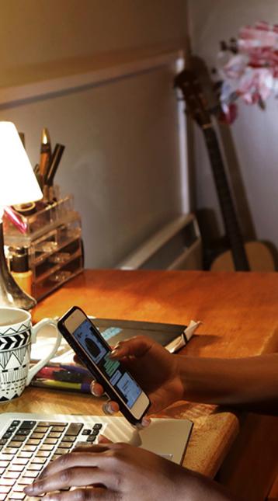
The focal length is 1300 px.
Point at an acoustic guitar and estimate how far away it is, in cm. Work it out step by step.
Pixel: (225, 200)
Edge pixels: (185, 69), (248, 269)
Span in pixels = √((248 − 185)² + (269 − 69)²) = 210 px
Physical span ≈ 55.8 cm
Distance from the camera = focal length × physical span ÷ span in pixels = 1300 × 55.8 ÷ 210 = 345.4 cm
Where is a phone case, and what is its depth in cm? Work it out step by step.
Pixel: (92, 365)
Edge pixels: (64, 315), (135, 424)
Span in pixels = √((135 − 64)² + (424 − 315)²) = 130 px
Physical span ≈ 16.2 cm
Distance from the camera = focal length × physical span ÷ span in pixels = 1300 × 16.2 ÷ 130 = 162.0 cm
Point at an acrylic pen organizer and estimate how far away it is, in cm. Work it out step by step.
Pixel: (50, 245)
Edge pixels: (46, 294), (53, 202)
Span in pixels = √((53 − 46)² + (294 − 202)²) = 92 px
Physical span ≈ 15.6 cm
Distance from the camera = focal length × physical span ÷ span in pixels = 1300 × 15.6 ÷ 92 = 220.4 cm
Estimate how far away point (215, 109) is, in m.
3.618
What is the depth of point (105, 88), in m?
2.834
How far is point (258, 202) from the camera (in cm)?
366.6
